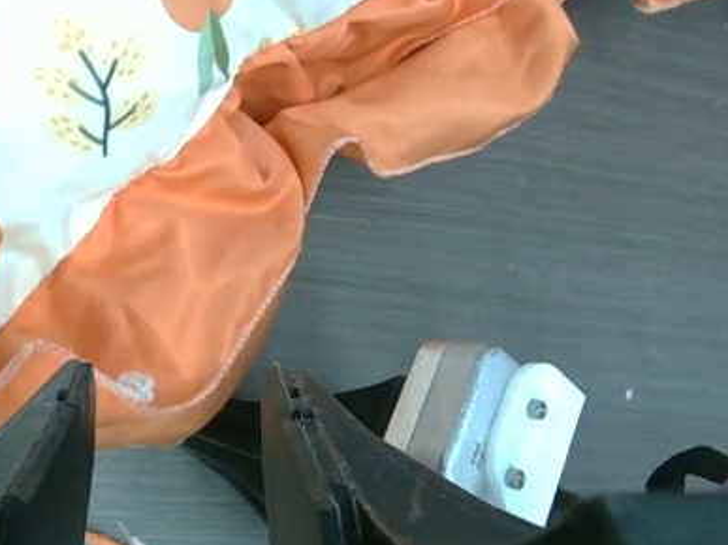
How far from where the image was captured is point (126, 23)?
221 mm

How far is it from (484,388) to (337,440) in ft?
0.391

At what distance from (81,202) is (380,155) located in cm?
12.2

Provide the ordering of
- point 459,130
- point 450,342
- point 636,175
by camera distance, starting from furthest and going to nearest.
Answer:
point 636,175, point 459,130, point 450,342

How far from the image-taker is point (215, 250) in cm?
25.2

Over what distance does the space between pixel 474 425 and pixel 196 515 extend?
181mm

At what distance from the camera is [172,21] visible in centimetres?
23.2

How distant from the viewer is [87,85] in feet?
0.707

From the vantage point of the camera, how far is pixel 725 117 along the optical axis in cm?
56.0

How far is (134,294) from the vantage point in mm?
233

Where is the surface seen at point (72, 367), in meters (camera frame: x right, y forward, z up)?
(-0.051, 0.136, -0.017)

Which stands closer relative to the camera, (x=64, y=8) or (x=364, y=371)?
(x=64, y=8)

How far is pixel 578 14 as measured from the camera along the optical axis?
521mm

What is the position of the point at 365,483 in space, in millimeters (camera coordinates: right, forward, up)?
(0, 90, -23)

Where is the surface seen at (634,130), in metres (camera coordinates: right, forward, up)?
(0.157, 0.522, 0.084)

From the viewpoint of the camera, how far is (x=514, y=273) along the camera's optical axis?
1.504ft

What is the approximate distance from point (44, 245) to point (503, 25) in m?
0.211

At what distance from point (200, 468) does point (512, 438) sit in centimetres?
18.1

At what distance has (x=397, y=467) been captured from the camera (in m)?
0.097

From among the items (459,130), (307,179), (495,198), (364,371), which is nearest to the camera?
(307,179)

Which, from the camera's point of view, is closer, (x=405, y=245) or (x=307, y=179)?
(x=307, y=179)

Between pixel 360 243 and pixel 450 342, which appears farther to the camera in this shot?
pixel 360 243
